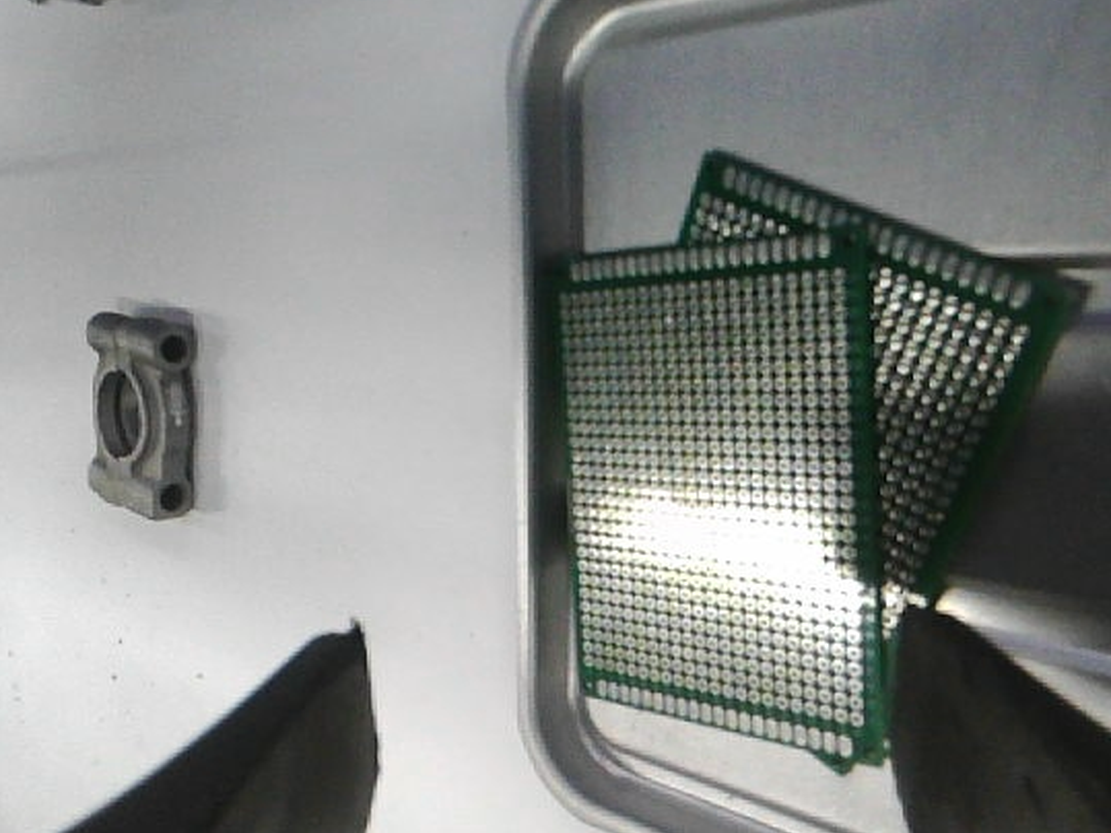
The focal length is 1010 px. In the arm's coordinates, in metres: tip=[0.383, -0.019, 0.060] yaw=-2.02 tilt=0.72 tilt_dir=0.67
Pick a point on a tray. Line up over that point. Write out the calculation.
Tray: pixel (1056, 110)
Spot straight below the gripper: (839, 608)
Gap right in the picture ≈ 0.032 m
Gap up in the picture ≈ 0.070 m
Picture right, in the arm's axes = (cos(yaw), sin(yaw)) = (cos(-2.02), sin(-2.02)) = (-0.434, -0.901)
Picture up, in the arm's axes = (-sin(yaw), cos(yaw)) = (0.901, -0.434)
Move = gap right · picture right + gap up · picture up = 0.032 · (-0.434, -0.901) + 0.070 · (0.901, -0.434) = (0.049, -0.059) m
Goal = tip + move = (0.383, -0.019) + (0.049, -0.059) = (0.432, -0.078) m
Length of the move = √(0.049² + (-0.059)²) = 0.077 m
Lined up already (within 0.02 m)? 0.077 ≥ 0.02, so no
